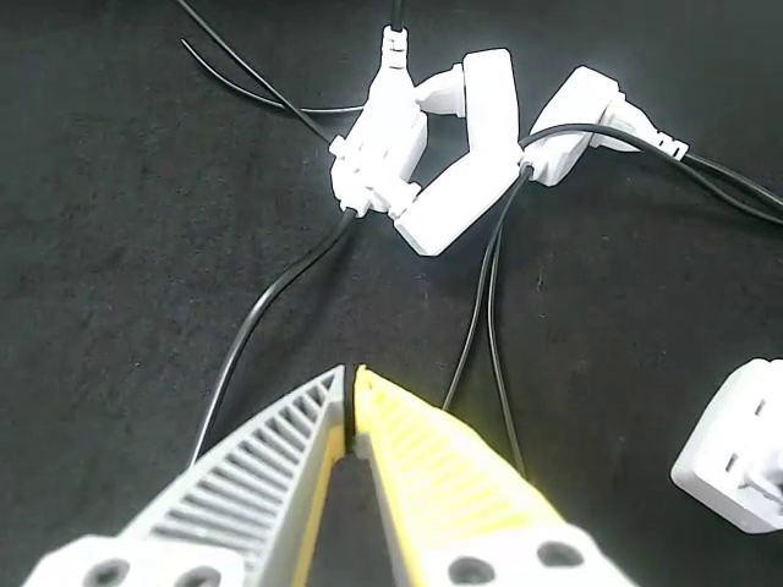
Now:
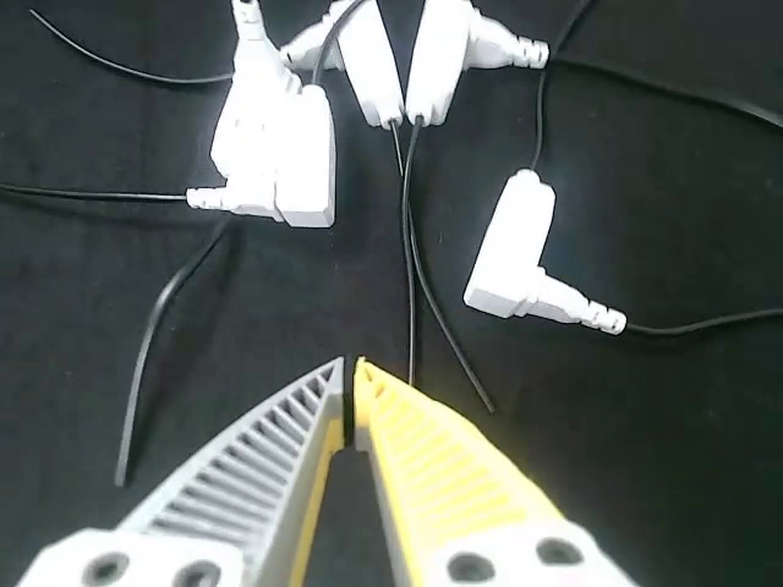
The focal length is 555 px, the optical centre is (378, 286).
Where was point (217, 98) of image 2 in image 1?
[332, 129]
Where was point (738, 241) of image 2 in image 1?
out of view
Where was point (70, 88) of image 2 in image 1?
[192, 107]
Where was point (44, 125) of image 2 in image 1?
[162, 135]
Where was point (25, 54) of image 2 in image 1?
[156, 74]
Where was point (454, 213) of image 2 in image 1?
[558, 264]
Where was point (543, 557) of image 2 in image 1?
on the gripper
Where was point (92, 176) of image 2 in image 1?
[197, 184]
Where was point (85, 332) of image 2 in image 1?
[160, 326]
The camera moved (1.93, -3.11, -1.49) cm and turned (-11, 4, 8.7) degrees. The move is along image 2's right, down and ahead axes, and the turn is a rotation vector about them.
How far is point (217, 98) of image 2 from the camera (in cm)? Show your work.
Match in image 1: (332, 129)
Lens distortion: small
Corrected for the turn = (332, 129) rotated by (11, -4, -8.7) degrees = (254, 17)
Parallax in y = 17 - 98 = -81 px
Pixels from centre = 17 - 286 = -269 px
Depth = (focal length * move down - pixels from centre * move ahead) / parallax = (555 * (-3.11) - (-269) * (-1.49)) / (-81) = (-1726.05 - 400.81) / (-81) = -2126.86 / (-81) = 26.3 cm
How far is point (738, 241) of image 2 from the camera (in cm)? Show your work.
Match in image 1: out of view, so can't triangulate
Estimated depth: about 23.1 cm
